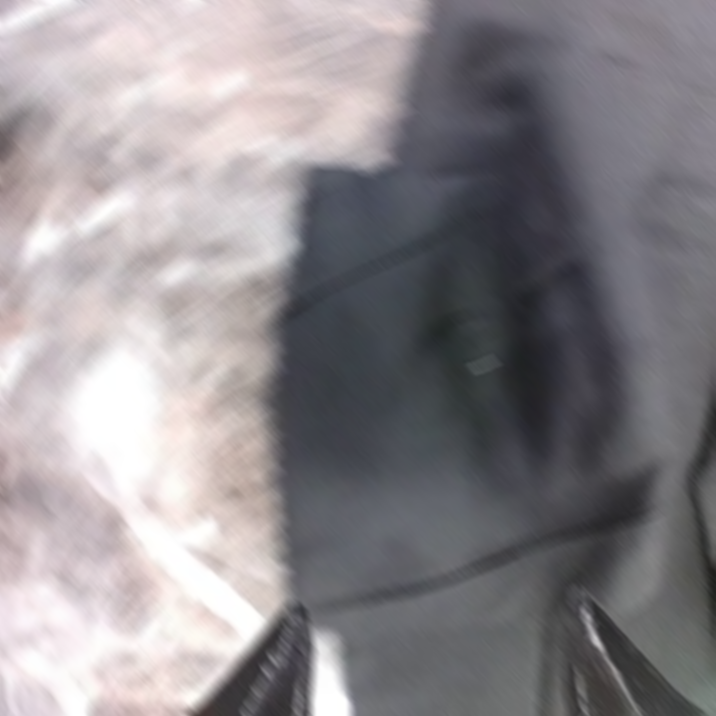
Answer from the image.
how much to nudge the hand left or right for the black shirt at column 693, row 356 right: 11.3 centimeters
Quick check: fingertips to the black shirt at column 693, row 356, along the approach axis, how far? about 13.3 centimeters
